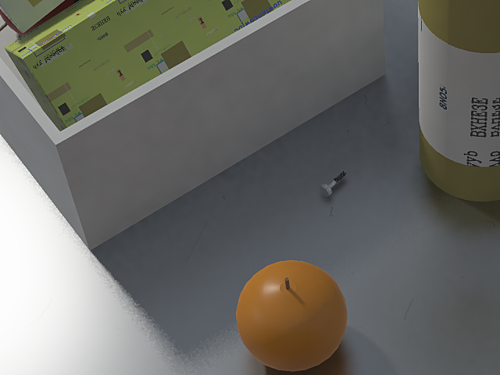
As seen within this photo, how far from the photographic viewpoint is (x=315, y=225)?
3.421 ft

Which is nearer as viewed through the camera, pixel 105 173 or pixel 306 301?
pixel 306 301

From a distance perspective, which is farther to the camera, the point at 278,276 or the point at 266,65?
the point at 266,65

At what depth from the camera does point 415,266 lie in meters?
1.014

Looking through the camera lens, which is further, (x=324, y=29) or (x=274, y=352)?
(x=324, y=29)

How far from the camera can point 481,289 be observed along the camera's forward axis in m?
0.998

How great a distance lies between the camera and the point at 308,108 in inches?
42.92

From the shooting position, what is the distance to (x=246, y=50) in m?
1.003

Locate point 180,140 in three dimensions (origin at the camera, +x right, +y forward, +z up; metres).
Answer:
(-0.048, 1.025, 0.032)

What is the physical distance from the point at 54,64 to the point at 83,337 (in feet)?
0.606

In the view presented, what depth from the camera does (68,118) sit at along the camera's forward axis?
1.015 metres

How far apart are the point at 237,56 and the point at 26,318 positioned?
229 mm

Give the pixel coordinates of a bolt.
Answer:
(328, 187)

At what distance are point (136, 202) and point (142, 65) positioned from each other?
96 mm

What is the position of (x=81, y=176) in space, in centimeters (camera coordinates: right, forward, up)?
(-11.1, 98.8, 0.7)

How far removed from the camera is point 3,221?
1.071 metres

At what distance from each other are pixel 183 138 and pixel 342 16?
14.1cm

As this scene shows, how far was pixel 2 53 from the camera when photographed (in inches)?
45.87
